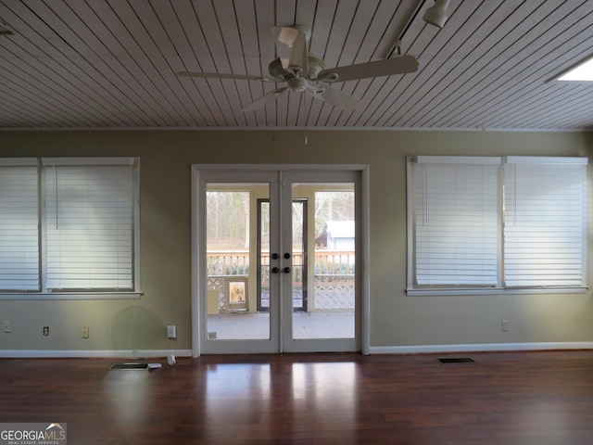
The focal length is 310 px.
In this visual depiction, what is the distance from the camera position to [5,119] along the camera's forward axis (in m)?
3.12

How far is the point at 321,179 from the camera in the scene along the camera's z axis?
3.53 meters

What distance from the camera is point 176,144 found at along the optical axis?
344cm

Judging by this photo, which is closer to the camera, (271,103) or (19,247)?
(271,103)

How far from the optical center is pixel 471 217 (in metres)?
3.50

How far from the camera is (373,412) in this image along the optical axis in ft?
7.87

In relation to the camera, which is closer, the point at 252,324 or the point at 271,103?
the point at 271,103

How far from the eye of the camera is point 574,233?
3551 millimetres

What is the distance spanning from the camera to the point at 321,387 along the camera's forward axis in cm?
277

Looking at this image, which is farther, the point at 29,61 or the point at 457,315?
the point at 457,315

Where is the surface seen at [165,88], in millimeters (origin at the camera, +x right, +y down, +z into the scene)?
(-1044, -1066, 2488)

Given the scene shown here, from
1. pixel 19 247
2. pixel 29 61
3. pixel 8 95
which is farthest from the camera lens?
pixel 19 247

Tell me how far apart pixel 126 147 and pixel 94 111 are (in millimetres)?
518

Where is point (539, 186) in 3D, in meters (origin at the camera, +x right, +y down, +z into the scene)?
(2.75, -0.40, 3.53)

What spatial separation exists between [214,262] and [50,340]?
1.93 m

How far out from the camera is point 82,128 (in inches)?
134

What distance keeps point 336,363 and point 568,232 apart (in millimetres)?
3009

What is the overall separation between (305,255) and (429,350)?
1.75 metres

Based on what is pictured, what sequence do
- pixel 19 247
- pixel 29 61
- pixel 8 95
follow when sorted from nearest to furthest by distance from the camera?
pixel 29 61, pixel 8 95, pixel 19 247

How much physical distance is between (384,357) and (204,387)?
6.21 ft

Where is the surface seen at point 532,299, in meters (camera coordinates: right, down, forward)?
(2.68, 0.88, 3.56)

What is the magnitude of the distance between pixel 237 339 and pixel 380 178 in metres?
2.42

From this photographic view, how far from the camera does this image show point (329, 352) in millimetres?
3506
